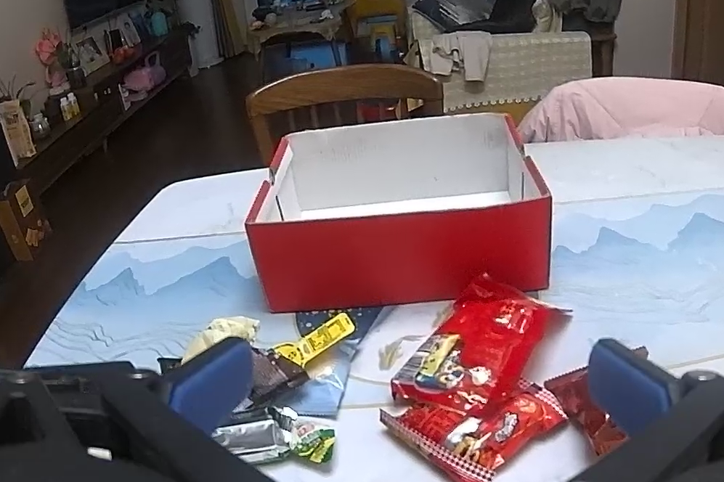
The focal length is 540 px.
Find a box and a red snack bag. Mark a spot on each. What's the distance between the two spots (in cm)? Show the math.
Box: pixel (361, 178), depth: about 67.8 cm
Red snack bag: pixel (465, 446), depth: about 34.8 cm
Offset in the image plane: about 23.3 cm
Depth offset = 67.8 - 34.8 = 33.0 cm
Straight-line distance = sqrt(offset in the image plane^2 + depth offset^2) = sqrt(23.3^2 + 33.0^2) = 40.4 cm
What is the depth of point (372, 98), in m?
1.202
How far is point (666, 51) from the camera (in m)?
2.205
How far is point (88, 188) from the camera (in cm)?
262.4
